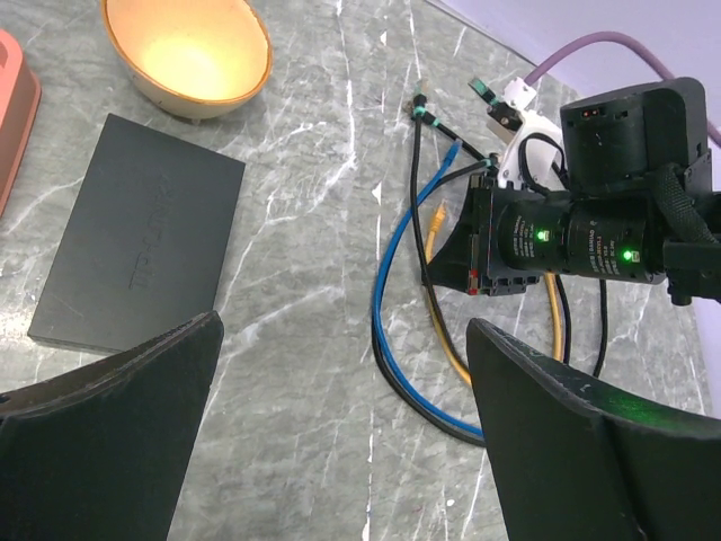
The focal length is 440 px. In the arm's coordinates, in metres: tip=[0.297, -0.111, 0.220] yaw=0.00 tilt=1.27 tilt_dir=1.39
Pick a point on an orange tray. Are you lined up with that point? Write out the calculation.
Orange tray: at (18, 81)
Spot straight below the gripper: (206, 378)
Gap right in the picture ≈ -0.145 m
Gap up in the picture ≈ 0.168 m
Picture right, in the arm's axes = (cos(yaw), sin(yaw)) = (cos(0.00), sin(0.00)) = (1.000, 0.000)
Picture up, in the arm's axes = (-sin(yaw), cos(yaw)) = (0.000, 1.000)
Move = gap right * picture right + gap up * picture up = -0.145 * (1.000, 0.000) + 0.168 * (0.000, 1.000) = (-0.145, 0.168) m
Goal = tip + move = (0.297, -0.111) + (-0.145, 0.168) = (0.152, 0.057) m
Distance to move = sqrt((-0.145)^2 + 0.168^2) = 0.222 m
Lined up (within 0.02 m)? 0.222 >= 0.02, so no
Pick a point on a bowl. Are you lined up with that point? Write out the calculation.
Bowl: at (196, 55)
Spot straight below the gripper: (206, 378)
Gap right in the picture ≈ -0.047 m
Gap up in the picture ≈ 0.252 m
Picture right, in the arm's axes = (cos(yaw), sin(yaw)) = (cos(0.00), sin(0.00)) = (1.000, 0.000)
Picture up, in the arm's axes = (-sin(yaw), cos(yaw)) = (0.000, 1.000)
Move = gap right * picture right + gap up * picture up = -0.047 * (1.000, 0.000) + 0.252 * (0.000, 1.000) = (-0.047, 0.252) m
Goal = tip + move = (0.297, -0.111) + (-0.047, 0.252) = (0.250, 0.141) m
Distance to move = sqrt((-0.047)^2 + 0.252^2) = 0.256 m
Lined up (within 0.02 m)? 0.256 >= 0.02, so no
